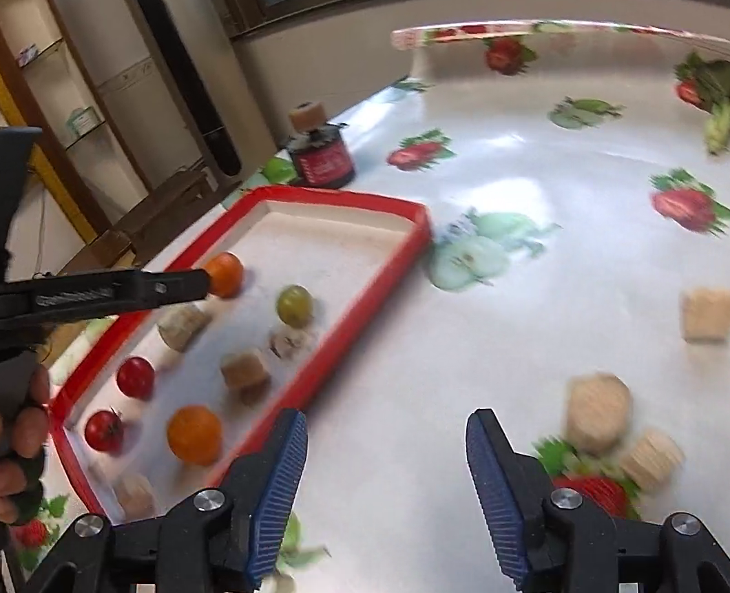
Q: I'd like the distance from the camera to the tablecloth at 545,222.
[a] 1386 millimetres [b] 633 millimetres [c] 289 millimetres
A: c
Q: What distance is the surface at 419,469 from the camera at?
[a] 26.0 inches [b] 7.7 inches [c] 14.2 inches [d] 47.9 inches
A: b
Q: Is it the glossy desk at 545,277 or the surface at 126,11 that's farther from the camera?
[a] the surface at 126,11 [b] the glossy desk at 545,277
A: a
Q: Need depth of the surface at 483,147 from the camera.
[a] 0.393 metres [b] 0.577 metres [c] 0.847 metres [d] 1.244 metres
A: a
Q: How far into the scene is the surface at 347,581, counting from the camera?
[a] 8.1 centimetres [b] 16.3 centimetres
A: b
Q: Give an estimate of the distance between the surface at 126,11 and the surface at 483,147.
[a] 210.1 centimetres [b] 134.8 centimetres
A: a
